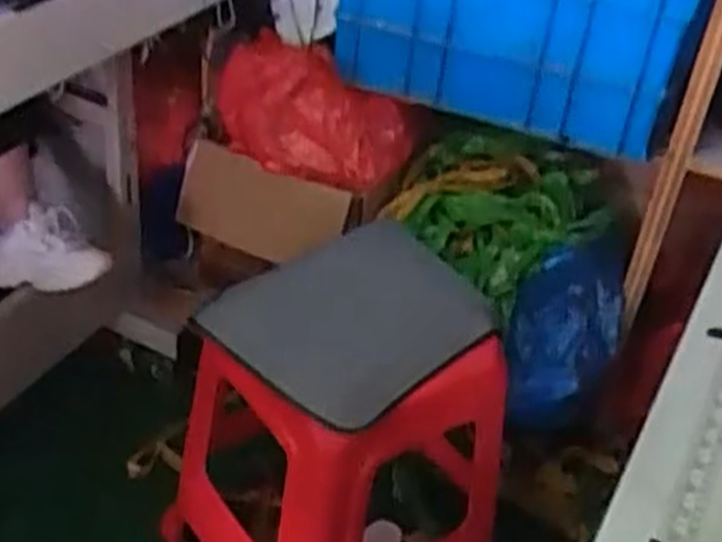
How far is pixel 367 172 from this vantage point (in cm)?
191.2

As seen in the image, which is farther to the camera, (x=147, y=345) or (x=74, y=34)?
(x=147, y=345)

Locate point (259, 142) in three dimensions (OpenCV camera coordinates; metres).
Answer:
(-0.200, -0.254, 1.918)

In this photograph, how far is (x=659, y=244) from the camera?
1598 millimetres

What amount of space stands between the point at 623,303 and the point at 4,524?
1091 mm

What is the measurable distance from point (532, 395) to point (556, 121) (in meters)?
0.48

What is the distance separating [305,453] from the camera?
1.25 meters

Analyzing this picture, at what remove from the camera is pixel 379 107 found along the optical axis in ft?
6.14

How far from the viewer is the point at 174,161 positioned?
6.591 ft

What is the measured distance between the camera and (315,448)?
4.024ft

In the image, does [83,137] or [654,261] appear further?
[83,137]

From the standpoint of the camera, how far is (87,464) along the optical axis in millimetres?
1691

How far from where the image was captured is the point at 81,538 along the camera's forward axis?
1590 mm

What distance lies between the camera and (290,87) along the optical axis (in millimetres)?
1974

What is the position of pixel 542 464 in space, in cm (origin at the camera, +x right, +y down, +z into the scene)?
(33.1, 35.3, 180.0)

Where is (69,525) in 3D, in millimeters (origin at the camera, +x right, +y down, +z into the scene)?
(-483, 422, 1606)

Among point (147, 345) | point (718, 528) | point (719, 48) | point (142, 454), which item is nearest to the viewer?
point (718, 528)

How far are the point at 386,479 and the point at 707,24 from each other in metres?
0.95

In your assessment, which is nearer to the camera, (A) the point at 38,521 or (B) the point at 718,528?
(B) the point at 718,528

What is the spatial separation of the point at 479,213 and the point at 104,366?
0.83 metres

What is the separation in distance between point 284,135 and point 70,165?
16.36 inches

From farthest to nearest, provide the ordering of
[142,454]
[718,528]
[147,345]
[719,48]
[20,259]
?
[147,345] > [142,454] > [20,259] > [719,48] > [718,528]

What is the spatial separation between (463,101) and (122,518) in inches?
35.69
